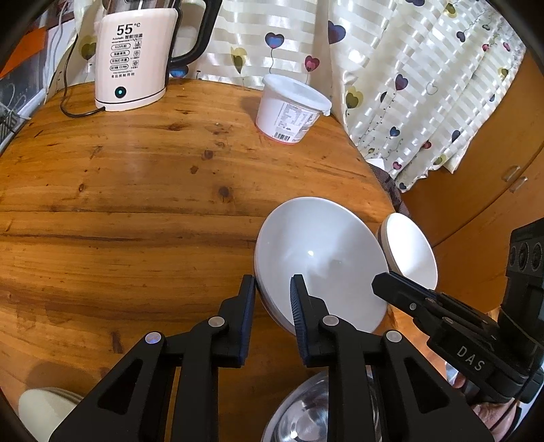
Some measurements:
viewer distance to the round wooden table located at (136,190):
0.19 m
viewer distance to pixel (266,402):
0.13 m
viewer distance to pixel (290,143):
0.33 m
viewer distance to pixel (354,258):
0.17 m
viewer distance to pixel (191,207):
0.20 m
